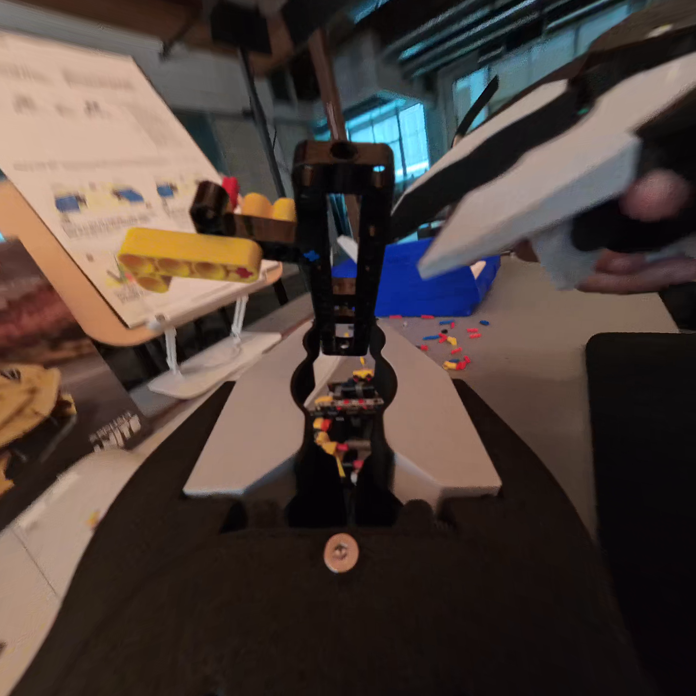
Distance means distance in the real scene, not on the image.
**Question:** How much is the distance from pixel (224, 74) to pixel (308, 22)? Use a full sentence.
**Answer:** In the real scene, pixel (224, 74) and pixel (308, 22) are separated by 473.4 centimeters, point to point.

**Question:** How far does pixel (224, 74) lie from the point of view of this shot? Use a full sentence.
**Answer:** Seen from the camera, pixel (224, 74) lies at a depth of 400.3 centimeters.

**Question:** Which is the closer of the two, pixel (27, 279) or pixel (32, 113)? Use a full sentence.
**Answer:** Of the two, pixel (27, 279) and pixel (32, 113), the one nearest the camera is pixel (27, 279).

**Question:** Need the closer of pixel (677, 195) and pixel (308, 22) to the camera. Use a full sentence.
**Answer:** Of pixel (677, 195) and pixel (308, 22), the one in front from the camera's view is pixel (677, 195).

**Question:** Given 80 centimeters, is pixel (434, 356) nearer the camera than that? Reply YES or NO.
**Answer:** YES.

